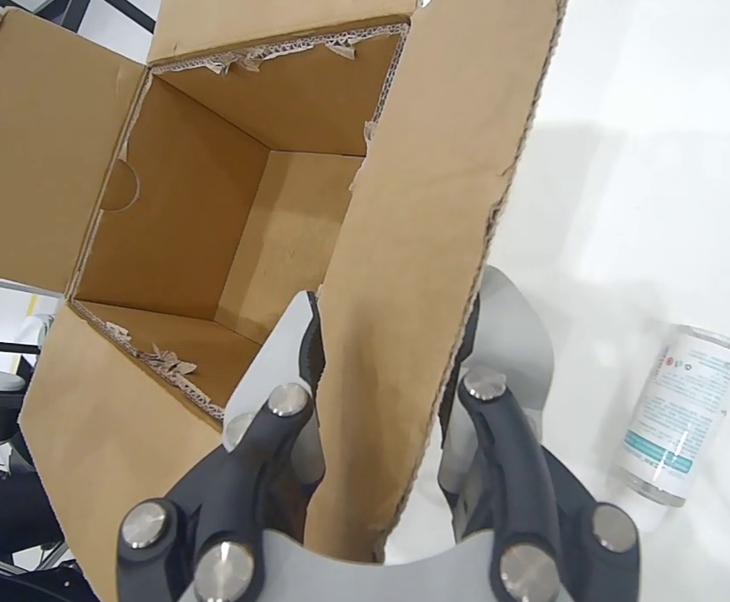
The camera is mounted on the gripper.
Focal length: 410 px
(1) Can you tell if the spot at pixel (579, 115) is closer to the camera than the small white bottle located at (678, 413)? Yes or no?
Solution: no
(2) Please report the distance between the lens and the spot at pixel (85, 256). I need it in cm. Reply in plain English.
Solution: Relative to the camera, the spot at pixel (85, 256) sits at a depth of 36.9 cm.
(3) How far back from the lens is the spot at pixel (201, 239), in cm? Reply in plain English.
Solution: The camera sees the spot at pixel (201, 239) at a depth of 43.6 cm.
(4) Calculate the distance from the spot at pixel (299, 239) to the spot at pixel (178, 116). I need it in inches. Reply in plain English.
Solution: Measured in 3D, the distance from the spot at pixel (299, 239) to the spot at pixel (178, 116) is 6.3 in.
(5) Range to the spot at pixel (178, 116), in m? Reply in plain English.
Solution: The range from the camera to the spot at pixel (178, 116) is 0.384 m.
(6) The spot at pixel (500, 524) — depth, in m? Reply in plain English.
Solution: From the lens, the spot at pixel (500, 524) is about 0.063 m away.
